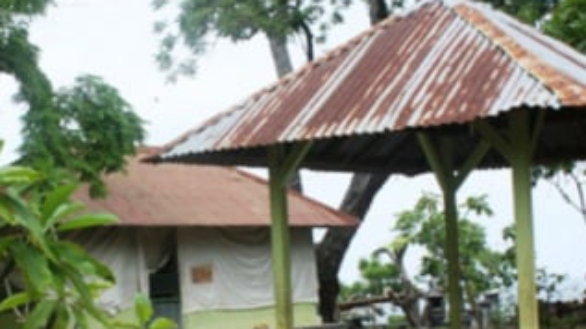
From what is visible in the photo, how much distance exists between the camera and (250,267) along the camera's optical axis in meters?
18.5

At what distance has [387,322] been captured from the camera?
25349 millimetres

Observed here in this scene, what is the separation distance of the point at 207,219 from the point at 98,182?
448 cm

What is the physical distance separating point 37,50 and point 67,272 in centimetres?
878

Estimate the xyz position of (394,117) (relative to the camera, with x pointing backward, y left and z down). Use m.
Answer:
(-7.75, -0.75, -0.35)

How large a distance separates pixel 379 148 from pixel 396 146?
298mm

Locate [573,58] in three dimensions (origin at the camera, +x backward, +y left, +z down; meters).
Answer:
(-9.72, -2.56, -0.96)

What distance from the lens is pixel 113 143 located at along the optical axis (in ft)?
40.8

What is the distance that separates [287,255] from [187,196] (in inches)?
368

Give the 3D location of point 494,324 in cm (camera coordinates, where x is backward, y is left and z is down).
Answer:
(-1987, -387, 311)

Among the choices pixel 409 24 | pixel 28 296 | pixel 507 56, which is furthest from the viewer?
pixel 409 24

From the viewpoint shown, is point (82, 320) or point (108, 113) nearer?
point (82, 320)

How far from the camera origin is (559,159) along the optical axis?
11.7m

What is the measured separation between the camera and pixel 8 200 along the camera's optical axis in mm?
2915

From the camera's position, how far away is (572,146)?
11751mm

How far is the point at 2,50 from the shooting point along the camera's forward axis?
11248 millimetres

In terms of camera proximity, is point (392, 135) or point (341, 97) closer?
point (341, 97)

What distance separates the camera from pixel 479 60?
825cm

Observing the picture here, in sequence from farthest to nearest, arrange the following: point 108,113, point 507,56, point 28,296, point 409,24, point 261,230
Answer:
point 261,230, point 108,113, point 409,24, point 507,56, point 28,296

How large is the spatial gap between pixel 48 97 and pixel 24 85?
0.31m

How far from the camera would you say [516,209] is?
7663mm

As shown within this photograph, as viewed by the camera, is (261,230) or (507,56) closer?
(507,56)

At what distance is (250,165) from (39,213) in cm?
663
